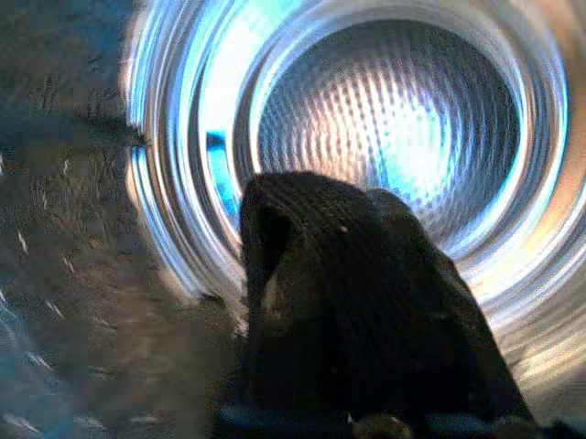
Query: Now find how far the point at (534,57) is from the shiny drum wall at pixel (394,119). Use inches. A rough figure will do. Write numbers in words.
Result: six inches
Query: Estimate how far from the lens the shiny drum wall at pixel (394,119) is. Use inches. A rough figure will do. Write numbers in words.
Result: sixteen inches
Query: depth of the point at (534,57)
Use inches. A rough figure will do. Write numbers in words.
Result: sixteen inches
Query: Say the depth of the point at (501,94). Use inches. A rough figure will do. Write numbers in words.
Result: sixteen inches
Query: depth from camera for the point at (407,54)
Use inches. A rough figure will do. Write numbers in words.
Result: seventeen inches
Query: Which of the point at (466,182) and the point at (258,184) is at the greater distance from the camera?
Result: the point at (466,182)
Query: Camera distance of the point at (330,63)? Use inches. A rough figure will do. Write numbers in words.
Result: seventeen inches
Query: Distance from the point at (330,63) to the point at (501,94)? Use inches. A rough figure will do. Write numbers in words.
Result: eight inches
